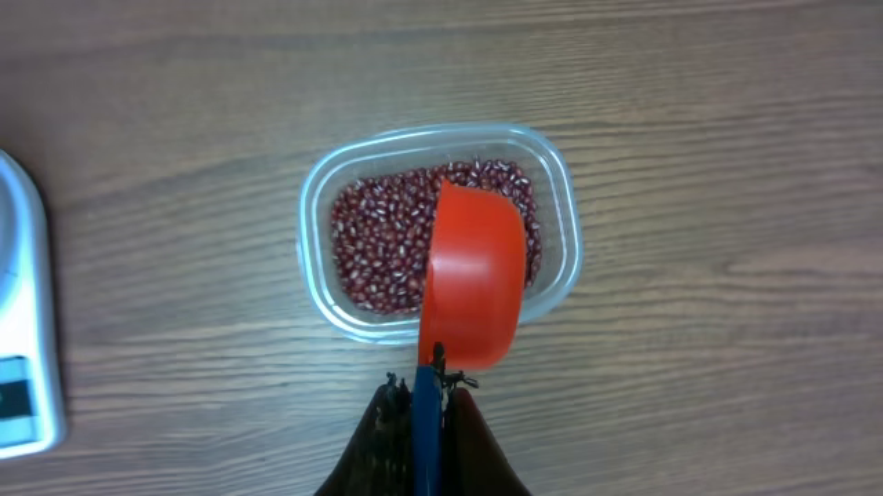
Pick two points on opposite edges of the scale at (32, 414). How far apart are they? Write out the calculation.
Physical size: about 17.3 cm
Opposite edges: (32, 183), (32, 452)
Size in pixels = 452 - 183 = 269 px
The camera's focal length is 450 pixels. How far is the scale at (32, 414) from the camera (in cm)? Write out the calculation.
Depth = focal length * physical size / size in pixels = 450 * 17.3 / 269 = 28.9 cm
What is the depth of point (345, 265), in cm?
27.9
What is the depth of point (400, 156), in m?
0.267
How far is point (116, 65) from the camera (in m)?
0.325
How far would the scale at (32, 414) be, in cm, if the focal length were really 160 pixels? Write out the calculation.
Depth = focal length * physical size / size in pixels = 160 * 17.3 / 269 = 10.3 cm
